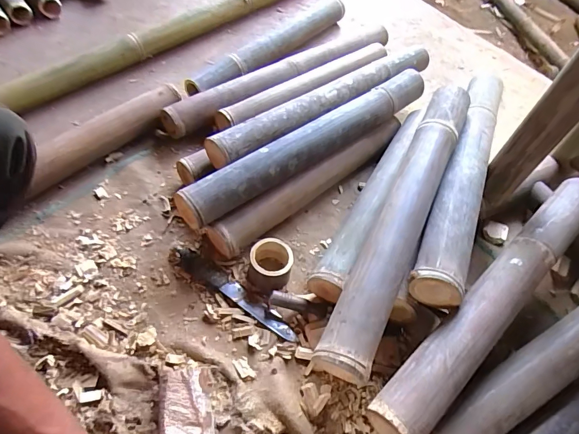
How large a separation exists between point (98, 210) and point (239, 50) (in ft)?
1.76

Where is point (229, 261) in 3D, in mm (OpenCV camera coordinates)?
(-111, 82, 711)

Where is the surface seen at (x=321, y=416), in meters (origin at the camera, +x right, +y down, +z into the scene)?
(0.049, 0.304, 0.586)

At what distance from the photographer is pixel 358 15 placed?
125.1 centimetres

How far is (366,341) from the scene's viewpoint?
52.6cm

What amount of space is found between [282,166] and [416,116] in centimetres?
35.9

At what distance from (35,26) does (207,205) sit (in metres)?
0.85

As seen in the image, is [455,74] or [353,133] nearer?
[353,133]

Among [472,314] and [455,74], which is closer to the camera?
[472,314]

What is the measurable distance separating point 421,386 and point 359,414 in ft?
0.44

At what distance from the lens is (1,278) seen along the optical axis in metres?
0.66

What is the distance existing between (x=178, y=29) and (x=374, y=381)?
0.99 metres

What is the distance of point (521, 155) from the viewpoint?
2.237 feet

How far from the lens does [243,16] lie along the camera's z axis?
45.45 inches

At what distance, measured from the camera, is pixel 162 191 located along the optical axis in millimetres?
797

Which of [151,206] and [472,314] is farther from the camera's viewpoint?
[151,206]

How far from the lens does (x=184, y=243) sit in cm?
72.6

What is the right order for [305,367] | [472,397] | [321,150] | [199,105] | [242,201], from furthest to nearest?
[199,105] > [321,150] > [242,201] > [305,367] > [472,397]

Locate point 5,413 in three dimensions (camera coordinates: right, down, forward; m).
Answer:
(-0.235, 0.163, 0.319)

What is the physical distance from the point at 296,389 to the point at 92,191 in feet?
1.79

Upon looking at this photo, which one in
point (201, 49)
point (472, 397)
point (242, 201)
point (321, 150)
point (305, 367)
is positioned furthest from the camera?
point (201, 49)

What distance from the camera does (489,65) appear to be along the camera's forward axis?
3.944 feet

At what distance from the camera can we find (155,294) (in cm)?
67.3
